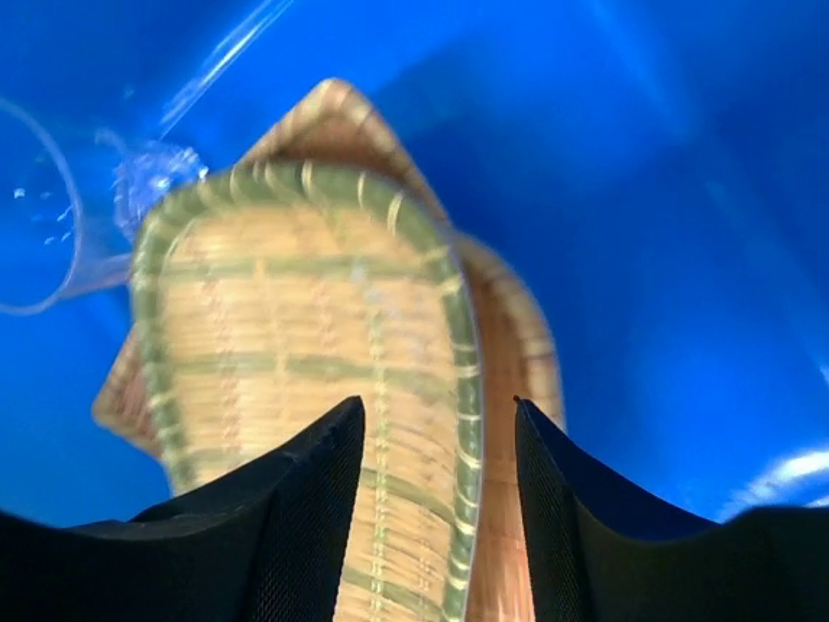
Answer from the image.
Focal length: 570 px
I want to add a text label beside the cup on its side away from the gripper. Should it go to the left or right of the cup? left
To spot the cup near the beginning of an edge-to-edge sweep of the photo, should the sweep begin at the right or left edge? left
